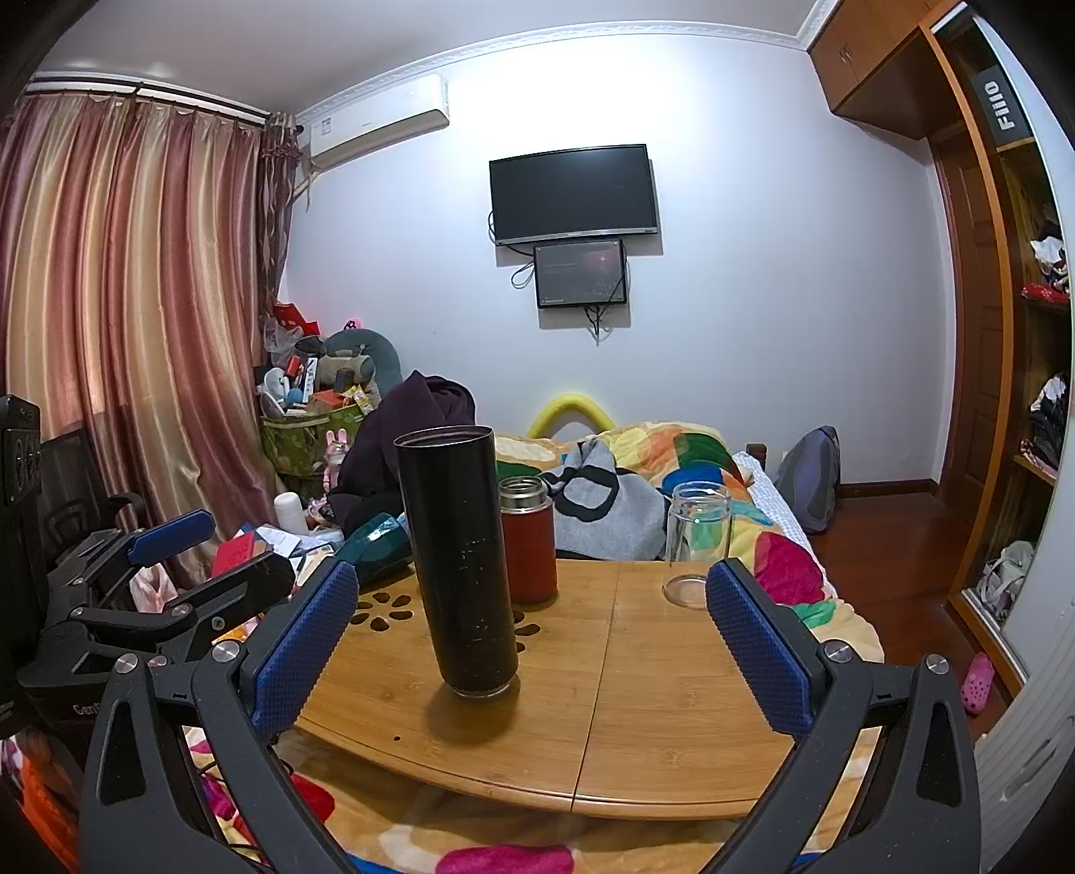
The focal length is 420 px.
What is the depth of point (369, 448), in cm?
116.4
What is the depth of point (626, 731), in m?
0.24
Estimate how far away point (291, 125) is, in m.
1.66
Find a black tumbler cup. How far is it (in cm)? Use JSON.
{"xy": [445, 465], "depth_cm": 23.2}
